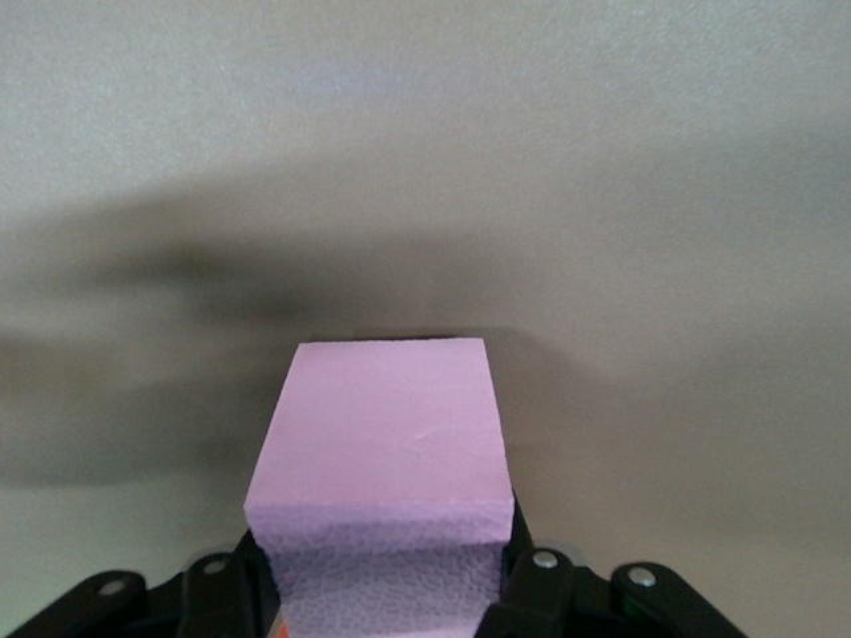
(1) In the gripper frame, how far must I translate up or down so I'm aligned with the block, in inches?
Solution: up: 1.1 in
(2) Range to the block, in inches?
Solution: 4.3 in
